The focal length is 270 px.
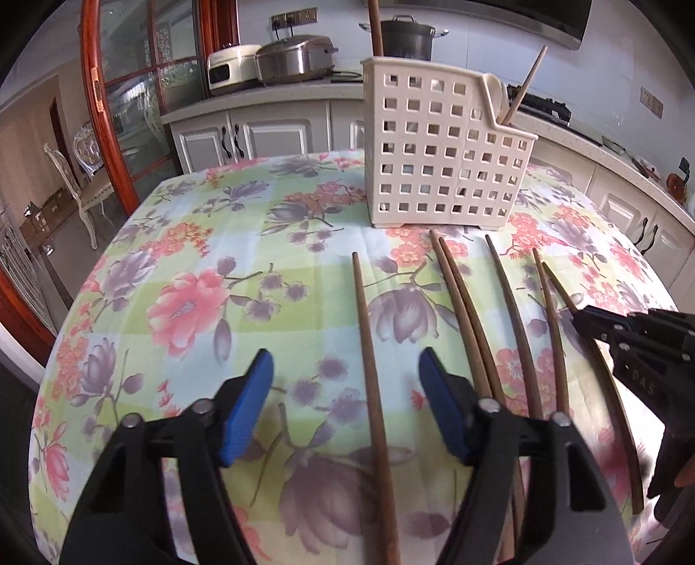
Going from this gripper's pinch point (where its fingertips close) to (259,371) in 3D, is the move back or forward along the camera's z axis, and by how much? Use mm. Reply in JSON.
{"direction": "back", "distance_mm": 31}

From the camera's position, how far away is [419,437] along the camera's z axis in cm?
11.9

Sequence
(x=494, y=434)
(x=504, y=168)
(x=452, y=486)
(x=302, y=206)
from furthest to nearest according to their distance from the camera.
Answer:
(x=302, y=206) → (x=504, y=168) → (x=452, y=486) → (x=494, y=434)

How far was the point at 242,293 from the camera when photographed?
7.48 inches

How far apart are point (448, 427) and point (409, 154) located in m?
0.18

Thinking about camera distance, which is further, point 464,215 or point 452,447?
point 464,215

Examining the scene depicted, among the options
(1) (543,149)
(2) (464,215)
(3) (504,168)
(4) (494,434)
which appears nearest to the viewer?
(4) (494,434)

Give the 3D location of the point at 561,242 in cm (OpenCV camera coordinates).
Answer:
(25.0, -5.1, 23.5)

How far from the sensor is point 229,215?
269 mm

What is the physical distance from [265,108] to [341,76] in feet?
1.15

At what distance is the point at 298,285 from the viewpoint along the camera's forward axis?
19.4cm

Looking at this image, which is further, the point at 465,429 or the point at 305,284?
the point at 305,284

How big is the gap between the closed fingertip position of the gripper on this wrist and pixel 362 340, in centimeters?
3.1

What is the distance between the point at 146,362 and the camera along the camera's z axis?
0.481 ft

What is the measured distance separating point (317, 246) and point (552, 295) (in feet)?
0.69

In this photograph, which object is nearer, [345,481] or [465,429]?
[465,429]

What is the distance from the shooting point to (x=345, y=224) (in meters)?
0.25

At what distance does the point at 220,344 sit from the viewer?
160 mm

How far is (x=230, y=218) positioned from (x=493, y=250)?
10.39 inches

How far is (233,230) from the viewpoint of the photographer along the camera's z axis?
247 millimetres

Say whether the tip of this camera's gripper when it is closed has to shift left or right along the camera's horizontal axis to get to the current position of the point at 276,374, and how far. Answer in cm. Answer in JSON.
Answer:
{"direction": "left", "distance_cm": 4.1}

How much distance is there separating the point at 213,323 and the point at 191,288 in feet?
0.16

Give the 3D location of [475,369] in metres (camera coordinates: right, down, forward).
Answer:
(0.077, 0.049, 0.141)

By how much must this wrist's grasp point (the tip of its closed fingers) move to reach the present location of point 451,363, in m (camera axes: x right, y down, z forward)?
(0.063, 0.011, 0.018)

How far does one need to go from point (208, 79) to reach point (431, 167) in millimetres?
1212

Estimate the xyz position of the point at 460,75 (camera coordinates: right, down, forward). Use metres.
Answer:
(0.081, -0.149, 0.133)

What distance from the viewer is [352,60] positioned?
2.915 feet
